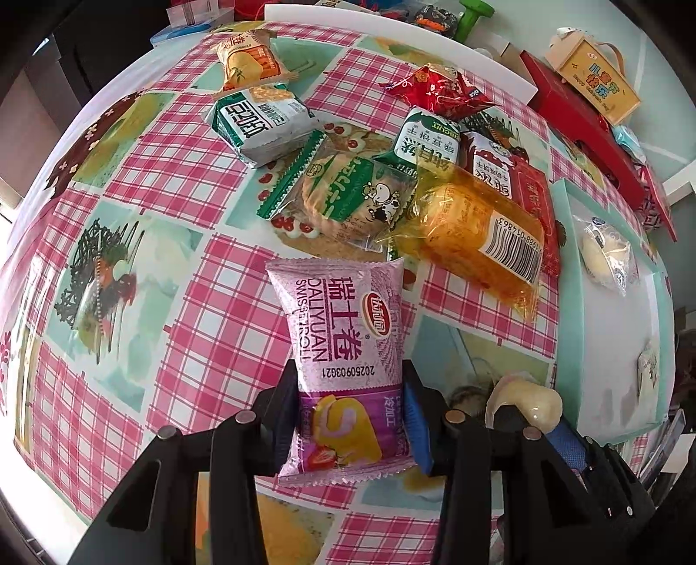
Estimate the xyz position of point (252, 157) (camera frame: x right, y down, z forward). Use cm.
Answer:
(-5.5, -8.2, 13.3)

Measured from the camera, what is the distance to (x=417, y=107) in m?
0.152

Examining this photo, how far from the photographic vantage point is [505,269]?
0.398 ft

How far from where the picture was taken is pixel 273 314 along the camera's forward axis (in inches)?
5.25

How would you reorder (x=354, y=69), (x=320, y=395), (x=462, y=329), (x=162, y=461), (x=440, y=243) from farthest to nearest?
1. (x=354, y=69)
2. (x=462, y=329)
3. (x=440, y=243)
4. (x=320, y=395)
5. (x=162, y=461)

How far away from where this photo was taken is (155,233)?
13.2cm

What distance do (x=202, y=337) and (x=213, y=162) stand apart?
0.116 meters

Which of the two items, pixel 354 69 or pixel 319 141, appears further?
pixel 354 69

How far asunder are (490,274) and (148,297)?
7.64 inches

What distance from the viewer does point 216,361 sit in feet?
0.405

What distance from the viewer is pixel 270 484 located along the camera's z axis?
0.367 feet

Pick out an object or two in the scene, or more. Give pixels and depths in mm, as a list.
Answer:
- green biscuit pack (348, 195): 132 mm
- orange wrapped cake (474, 234): 115 mm
- pink Swiss roll packet (343, 330): 99 mm

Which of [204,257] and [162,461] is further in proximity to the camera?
[204,257]

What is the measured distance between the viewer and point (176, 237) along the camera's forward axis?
133 mm

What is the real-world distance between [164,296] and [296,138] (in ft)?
0.399

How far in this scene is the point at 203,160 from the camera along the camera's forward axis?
147 mm

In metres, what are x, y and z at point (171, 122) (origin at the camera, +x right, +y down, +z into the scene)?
(-0.148, -0.149, 0.152)

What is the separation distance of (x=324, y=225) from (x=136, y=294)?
0.120 metres
